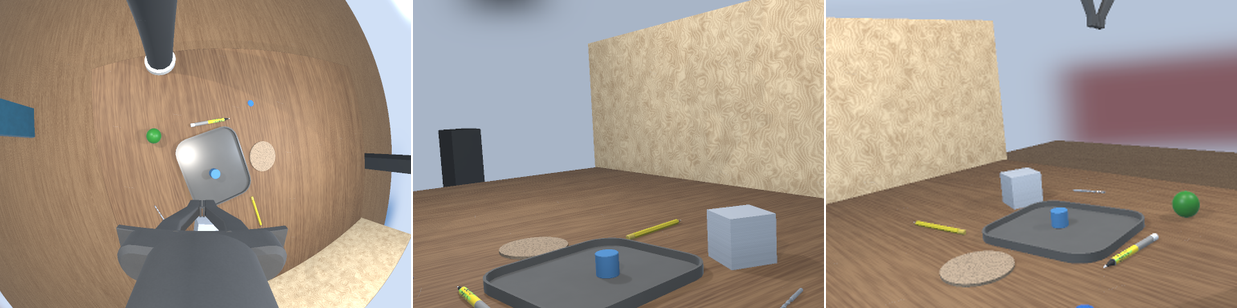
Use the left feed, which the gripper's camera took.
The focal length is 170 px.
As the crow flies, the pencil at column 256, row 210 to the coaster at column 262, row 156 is 17.5 centimetres.
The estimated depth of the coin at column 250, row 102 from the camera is 49.5 centimetres.
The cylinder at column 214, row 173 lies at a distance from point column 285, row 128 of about 29.1 centimetres.
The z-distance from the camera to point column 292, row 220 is 55.0 centimetres.
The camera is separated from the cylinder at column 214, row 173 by 45.2 centimetres.
